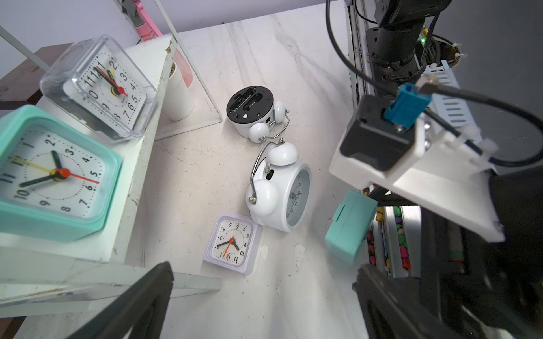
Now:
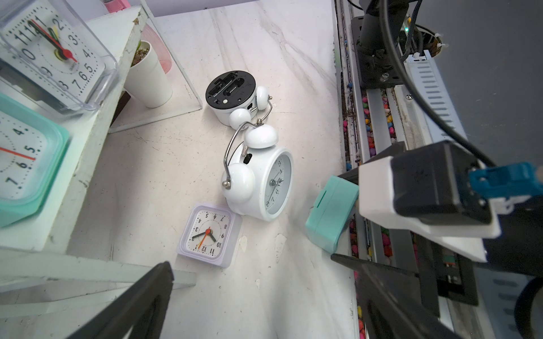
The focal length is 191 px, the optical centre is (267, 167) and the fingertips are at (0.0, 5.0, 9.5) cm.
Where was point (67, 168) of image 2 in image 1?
[122, 189]
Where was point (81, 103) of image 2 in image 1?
[130, 130]
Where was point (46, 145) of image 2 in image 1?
[105, 169]
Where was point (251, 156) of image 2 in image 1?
[273, 172]
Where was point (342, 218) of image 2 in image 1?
[360, 230]
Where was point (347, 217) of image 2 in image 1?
[365, 229]
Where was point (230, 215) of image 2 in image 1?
[252, 225]
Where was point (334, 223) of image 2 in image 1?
[352, 234]
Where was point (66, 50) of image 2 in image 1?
[119, 87]
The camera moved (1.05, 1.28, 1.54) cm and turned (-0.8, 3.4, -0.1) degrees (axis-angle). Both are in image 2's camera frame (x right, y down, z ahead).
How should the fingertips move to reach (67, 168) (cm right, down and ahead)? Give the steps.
In image 1: (122, 189)
Lens distortion: small
With the camera's turn undone = (122, 189) rotated by (0.8, -3.4, 0.1) degrees = (103, 187)
Shift in x = 103 - 67 = 36 px
Pixels from centre = 103 - 267 = -164 px
Depth = (focal length * move right - pixels from centre * move ahead) / shift = (191 * 1.05 - (-164) * 1.54) / 36 = (200.55 - (-252.56)) / 36 = 453.11 / 36 = 12.6 cm
Right of the camera = (x - centre x) * depth / focal length = (67 - 267) * 12.6 / 191 = -13.2 cm
Down from the camera = (y - centre y) * depth / focal length = (168 - 167) * 12.6 / 191 = 0.1 cm
Offset = (right, down, depth) - fingertips = (-13.2, 0.1, 12.6) - (0.0, 5.0, 9.5) = (-13.2, -4.9, 3.1) cm
Between the fingers? no
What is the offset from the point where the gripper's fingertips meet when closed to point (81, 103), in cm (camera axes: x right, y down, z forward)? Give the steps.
In image 1: (130, 130)
Lens distortion: small
With the camera's turn undone = (130, 130) rotated by (0.8, -3.4, 0.1) degrees = (112, 125)
Shift in x = 112 - 81 = 31 px
Pixels from centre = 112 - 267 = -155 px
Depth = (focal length * move right - pixels from centre * move ahead) / shift = (191 * 1.05 - (-155) * 1.54) / 31 = (200.55 - (-238.7)) / 31 = 439.25 / 31 = 14.2 cm
Right of the camera: about -13.8 cm
Down from the camera: about -4.5 cm
Offset = (right, down, depth) - fingertips = (-13.8, -4.5, 14.2) - (0.0, 5.0, 9.5) = (-13.8, -9.5, 4.7) cm
Between the fingers? no
